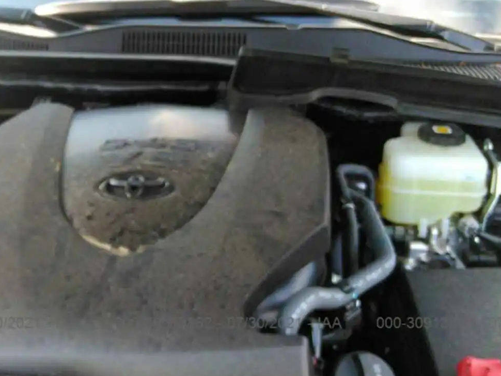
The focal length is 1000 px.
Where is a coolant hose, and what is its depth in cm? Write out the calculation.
Position in the image: (352, 282)
Endpoints: (287, 334), (387, 232)
Size in the image = √((387 - 287)² + (334 - 232)²) = 143 px
True size ≈ 16.2 cm
Depth = focal length × true size / size in the image = 1000 × 16.2 / 143 = 113.3 cm
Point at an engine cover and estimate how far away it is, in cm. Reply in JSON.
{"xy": [134, 250], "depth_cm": 109.8}
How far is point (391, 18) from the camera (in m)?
1.645
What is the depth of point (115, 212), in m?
1.148
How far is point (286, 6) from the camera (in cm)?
163.2
